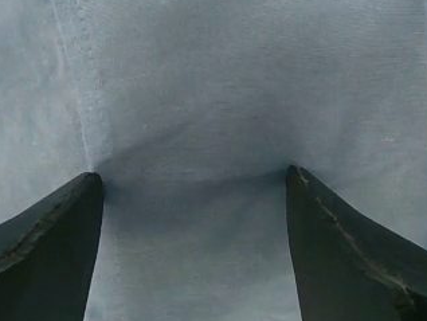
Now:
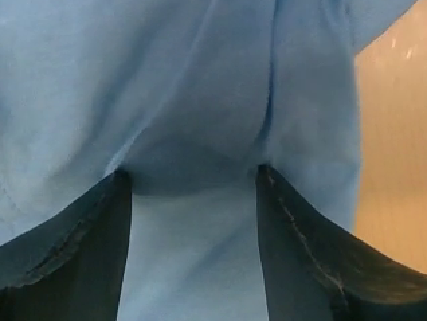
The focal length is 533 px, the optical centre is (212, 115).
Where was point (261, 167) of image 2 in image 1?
moved
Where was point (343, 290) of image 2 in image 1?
on the gripper
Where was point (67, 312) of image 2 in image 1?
on the gripper
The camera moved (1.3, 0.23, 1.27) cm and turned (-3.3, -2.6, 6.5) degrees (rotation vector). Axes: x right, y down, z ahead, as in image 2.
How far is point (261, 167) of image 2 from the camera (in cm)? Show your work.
Same point in image 1: it moved, so can't triangulate
Depth ≈ 14.0 cm
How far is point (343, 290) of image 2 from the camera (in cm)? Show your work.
Same point in image 1: it moves with the camera, so can't triangulate
Depth ≈ 6.8 cm
